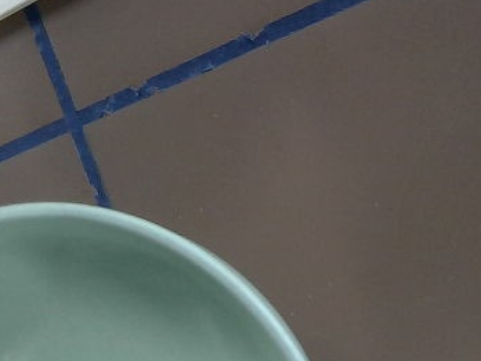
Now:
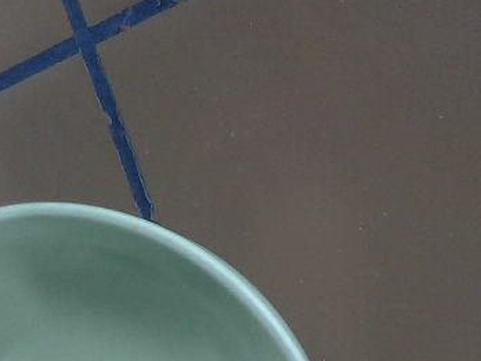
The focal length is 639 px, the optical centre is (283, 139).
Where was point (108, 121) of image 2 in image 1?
[94, 192]
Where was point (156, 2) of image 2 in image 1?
[134, 92]
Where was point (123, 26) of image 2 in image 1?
[106, 112]
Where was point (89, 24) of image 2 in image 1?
[76, 107]
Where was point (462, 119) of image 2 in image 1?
[393, 206]
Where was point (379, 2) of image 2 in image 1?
[323, 103]
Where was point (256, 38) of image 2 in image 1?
[220, 127]
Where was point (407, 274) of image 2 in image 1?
[348, 336]
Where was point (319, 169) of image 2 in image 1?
[275, 243]
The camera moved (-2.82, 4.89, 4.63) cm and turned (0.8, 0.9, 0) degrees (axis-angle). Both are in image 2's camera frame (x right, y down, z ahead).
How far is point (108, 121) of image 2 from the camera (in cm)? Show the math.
Same point in image 1: (94, 192)
Lens distortion: small
Corrected for the turn = (94, 192) rotated by (-0.8, -0.9, 0) degrees = (83, 201)
Disparity in y = 201 - 121 = 80 px
Pixels from centre = 201 - 139 = 62 px
Depth = (focal length × move down - pixels from centre × move ahead) / disparity = (639 × 4.89 - 62 × 4.63) / 80 = (3124.71 - 287.06) / 80 = 2837.65 / 80 = 35.5 cm
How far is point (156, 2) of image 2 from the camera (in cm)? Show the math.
Same point in image 1: (134, 92)
Lens distortion: small
Corrected for the turn = (134, 92) rotated by (-0.8, -0.9, 0) degrees = (124, 101)
Disparity in y = 101 - 2 = 99 px
Pixels from centre = 101 - 139 = -38 px
Depth = (focal length × move down - pixels from centre × move ahead) / disparity = (639 × 4.89 - (-38) × 4.63) / 99 = (3124.71 - (-175.94)) / 99 = 3300.65 / 99 = 33.3 cm
